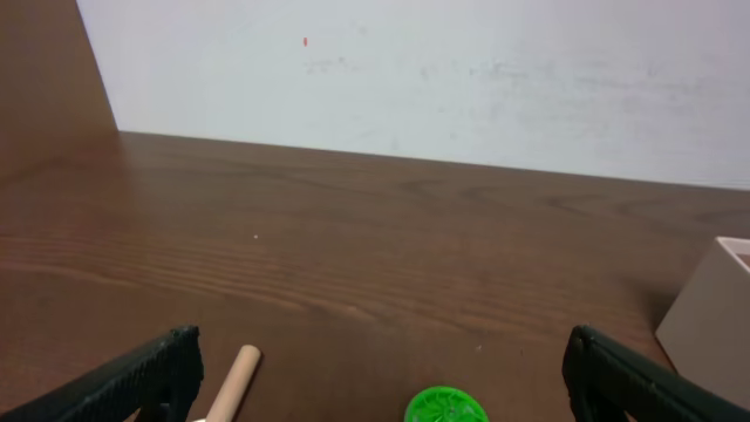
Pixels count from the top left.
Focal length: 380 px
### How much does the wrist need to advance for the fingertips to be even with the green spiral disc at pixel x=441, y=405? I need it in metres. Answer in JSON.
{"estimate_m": 0.087}

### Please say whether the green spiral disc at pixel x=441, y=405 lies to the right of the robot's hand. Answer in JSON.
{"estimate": true}

